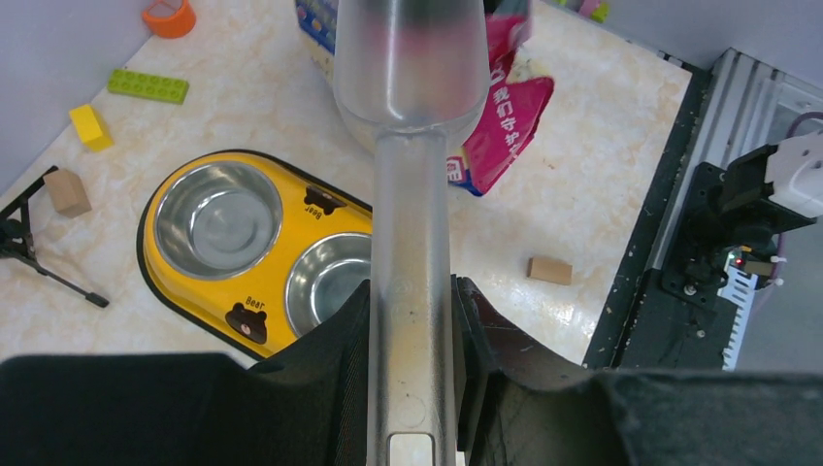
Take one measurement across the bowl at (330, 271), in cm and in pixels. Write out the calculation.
Actual span ≈ 12.1 cm
Edge pixels: (287, 315), (366, 234)
Span in the image = √((366 − 287)² + (315 − 234)²) = 113 px
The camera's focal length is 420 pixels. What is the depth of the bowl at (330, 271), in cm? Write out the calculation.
Distance from the camera = focal length × actual span / span in the image = 420 × 12.1 / 113 = 45.0 cm
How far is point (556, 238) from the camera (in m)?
0.534
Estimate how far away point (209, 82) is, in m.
0.563
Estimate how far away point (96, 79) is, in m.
0.537
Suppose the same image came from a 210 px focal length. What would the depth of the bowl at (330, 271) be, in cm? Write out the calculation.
Distance from the camera = focal length × actual span / span in the image = 210 × 12.1 / 113 = 22.5 cm
